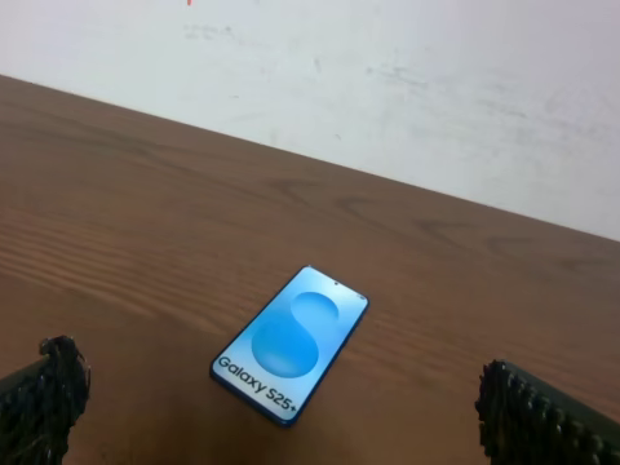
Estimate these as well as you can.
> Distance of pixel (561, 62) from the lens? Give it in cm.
52.3
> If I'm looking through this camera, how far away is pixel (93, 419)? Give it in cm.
26.1
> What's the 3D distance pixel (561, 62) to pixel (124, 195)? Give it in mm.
537
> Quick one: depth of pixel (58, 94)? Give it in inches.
22.6
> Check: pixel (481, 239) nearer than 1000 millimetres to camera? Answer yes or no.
Yes.
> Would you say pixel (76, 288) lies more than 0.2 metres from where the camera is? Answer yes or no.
Yes.
